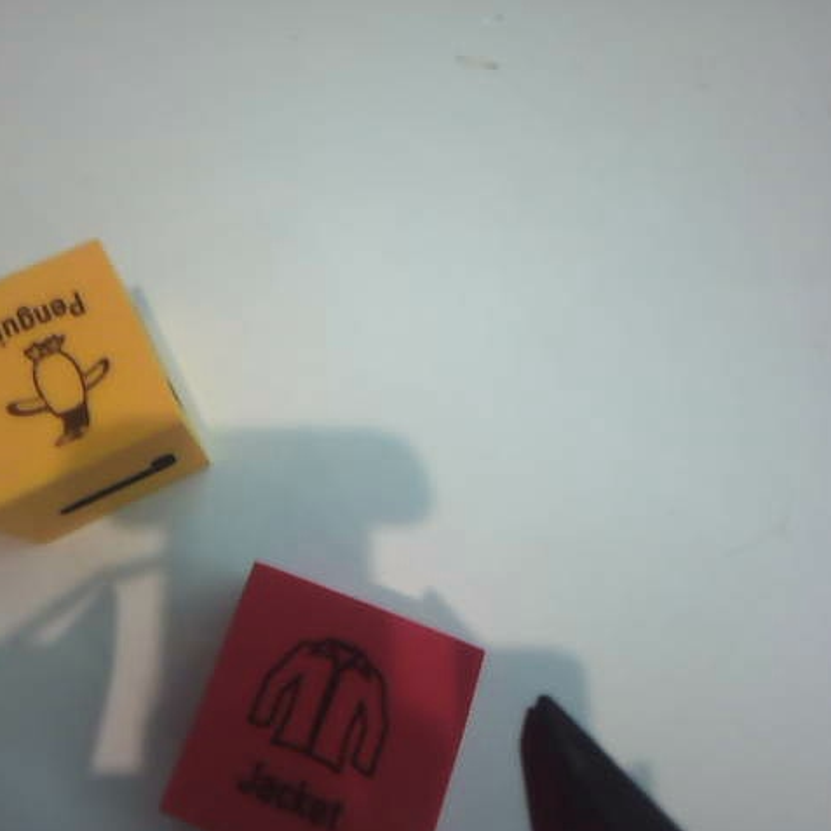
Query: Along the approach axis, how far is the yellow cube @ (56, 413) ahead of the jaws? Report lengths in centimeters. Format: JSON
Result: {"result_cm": 8.6}
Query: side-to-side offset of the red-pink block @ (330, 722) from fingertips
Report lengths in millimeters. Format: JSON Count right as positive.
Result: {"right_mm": 12}
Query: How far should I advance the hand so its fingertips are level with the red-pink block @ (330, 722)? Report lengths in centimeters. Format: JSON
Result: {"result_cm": 3.9}
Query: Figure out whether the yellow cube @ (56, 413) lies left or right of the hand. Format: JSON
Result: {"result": "left"}
